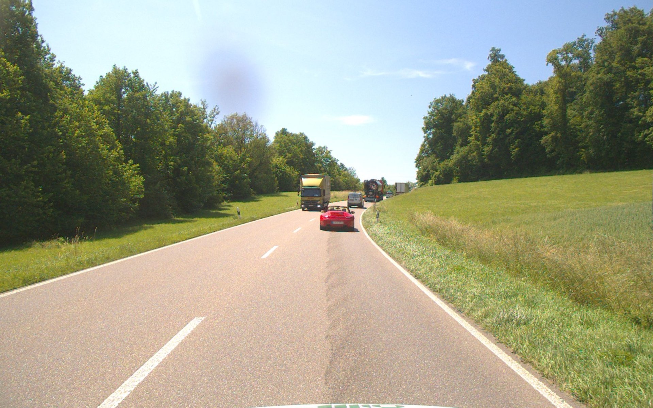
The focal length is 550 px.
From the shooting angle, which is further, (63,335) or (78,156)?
(78,156)

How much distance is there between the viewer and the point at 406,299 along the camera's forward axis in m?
8.96

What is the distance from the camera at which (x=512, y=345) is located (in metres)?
6.08

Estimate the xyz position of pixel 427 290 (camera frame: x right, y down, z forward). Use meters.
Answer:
(1.73, 1.55, 9.91)

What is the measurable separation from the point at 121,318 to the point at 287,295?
279cm

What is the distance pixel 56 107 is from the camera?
145ft

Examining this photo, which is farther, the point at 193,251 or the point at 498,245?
the point at 498,245

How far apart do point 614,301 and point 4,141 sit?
39.4 metres

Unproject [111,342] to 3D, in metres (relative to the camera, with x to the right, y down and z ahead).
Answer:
(-2.44, 1.50, 6.08)

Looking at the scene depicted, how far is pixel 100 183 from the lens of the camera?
49591 millimetres

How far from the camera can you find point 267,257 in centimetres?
1520

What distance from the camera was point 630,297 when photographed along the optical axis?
10.0 metres

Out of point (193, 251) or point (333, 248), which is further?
point (333, 248)

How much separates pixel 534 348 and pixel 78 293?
23.8 feet

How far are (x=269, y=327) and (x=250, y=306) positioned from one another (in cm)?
146

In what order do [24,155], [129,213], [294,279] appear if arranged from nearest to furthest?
1. [294,279]
2. [24,155]
3. [129,213]

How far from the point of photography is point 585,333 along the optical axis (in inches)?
236

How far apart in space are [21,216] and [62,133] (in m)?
8.68

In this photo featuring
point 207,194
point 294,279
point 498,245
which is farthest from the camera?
point 207,194

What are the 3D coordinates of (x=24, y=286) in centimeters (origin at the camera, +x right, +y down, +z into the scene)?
(-555, 148, 993)

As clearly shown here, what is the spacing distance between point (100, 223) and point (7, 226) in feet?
40.4

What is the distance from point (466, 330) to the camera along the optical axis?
271 inches

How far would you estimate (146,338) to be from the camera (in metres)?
6.25
